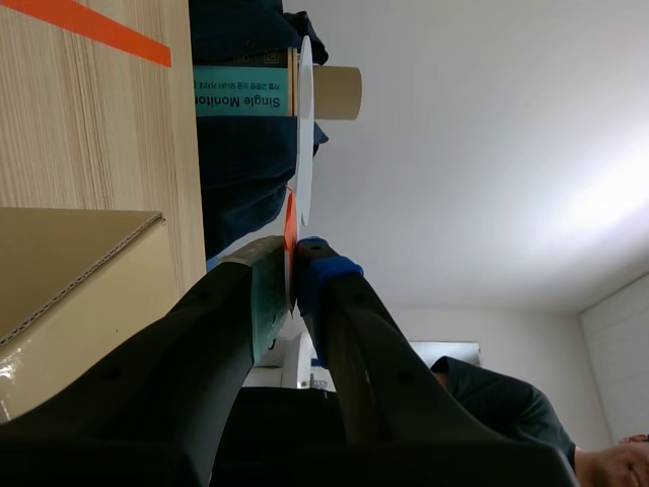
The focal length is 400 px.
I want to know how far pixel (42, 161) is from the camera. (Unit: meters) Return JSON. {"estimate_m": 0.24}
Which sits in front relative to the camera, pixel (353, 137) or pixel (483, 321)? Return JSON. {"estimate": "pixel (353, 137)"}
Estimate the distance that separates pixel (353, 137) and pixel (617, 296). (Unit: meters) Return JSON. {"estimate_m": 1.76}
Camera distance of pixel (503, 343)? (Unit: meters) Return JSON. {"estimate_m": 2.32}
